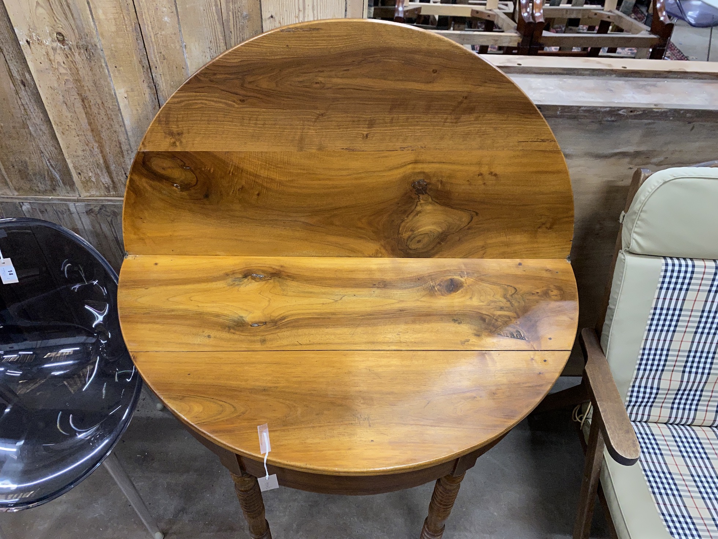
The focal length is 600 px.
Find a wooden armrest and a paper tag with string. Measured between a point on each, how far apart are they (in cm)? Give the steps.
Wooden armrest: pixel (609, 402), depth: about 132.0 cm
Paper tag with string: pixel (265, 451), depth: about 102.4 cm
Offset across the image: about 70.8 cm
Depth offset = 132.0 - 102.4 = 29.6 cm
Total distance = sqrt(offset across the image^2 + depth offset^2) = sqrt(70.8^2 + 29.6^2) = 76.7 cm
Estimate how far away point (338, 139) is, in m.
1.270
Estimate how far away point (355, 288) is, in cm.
131.2
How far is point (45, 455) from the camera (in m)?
1.341
